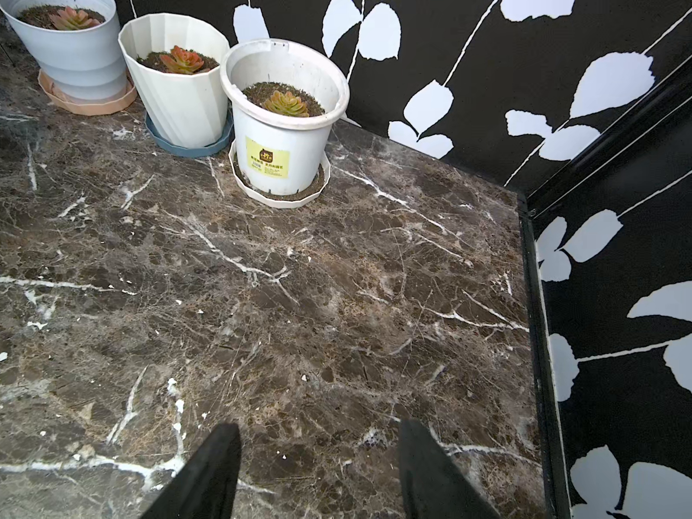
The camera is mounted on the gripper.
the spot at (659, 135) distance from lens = 0.511 metres
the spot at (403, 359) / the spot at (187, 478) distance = 0.364 metres
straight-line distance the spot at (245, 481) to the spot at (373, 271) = 0.294 metres
